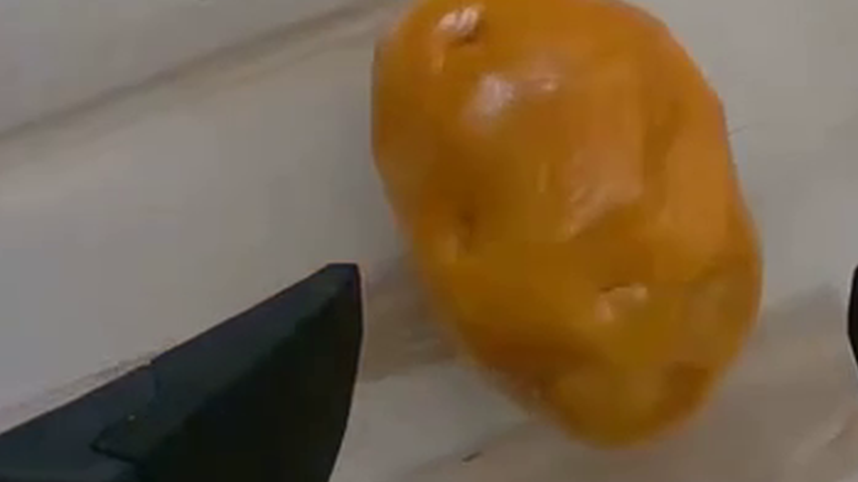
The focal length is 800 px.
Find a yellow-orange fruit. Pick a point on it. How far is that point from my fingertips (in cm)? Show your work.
Where the fingertips would meet: at (611, 296), depth ≈ 11.0 cm
Yellow-orange fruit: at (549, 136), depth ≈ 13.0 cm
Ahead = object depth - fingertip depth = 13.0 - 11.0 = 2.0 cm
Right of the fingertips ≈ -0.8 cm
Down from the fingertips ≈ -2.2 cm
Total distance = √(ahead² + right² + down²) = √(2.0² + (-0.8)² + (-2.2)²) = 3.1 cm
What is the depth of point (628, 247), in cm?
12.8
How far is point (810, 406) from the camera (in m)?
0.186
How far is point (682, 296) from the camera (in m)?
0.131
